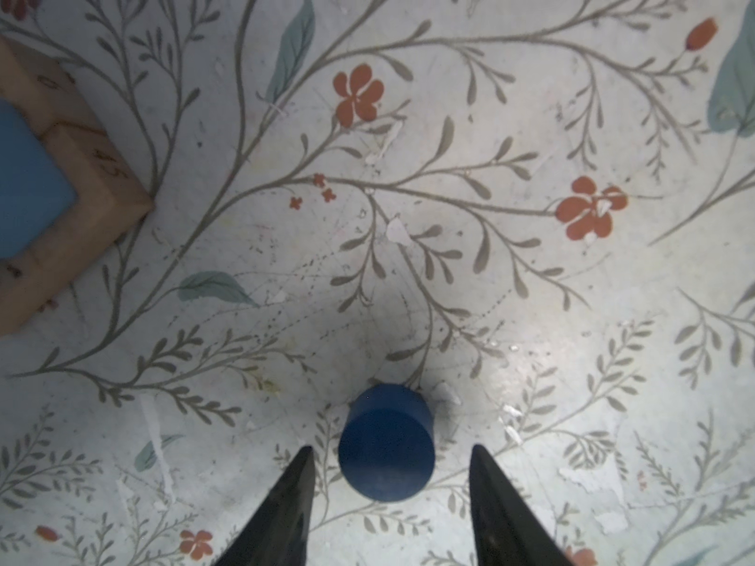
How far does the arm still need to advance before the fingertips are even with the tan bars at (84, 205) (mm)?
Approximately 29 mm.
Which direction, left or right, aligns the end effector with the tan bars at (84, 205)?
Left for the tan bars at (84, 205).
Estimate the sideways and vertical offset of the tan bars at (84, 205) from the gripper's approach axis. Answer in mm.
The gripper should go 86 mm left and 66 mm up.
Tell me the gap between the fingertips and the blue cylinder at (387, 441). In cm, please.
Approximately 0.7 cm.
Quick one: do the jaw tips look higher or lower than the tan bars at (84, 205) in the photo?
The jaw tips are lower in the photo.
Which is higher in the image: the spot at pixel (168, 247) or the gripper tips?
In the image, the spot at pixel (168, 247) appears higher than the gripper tips.
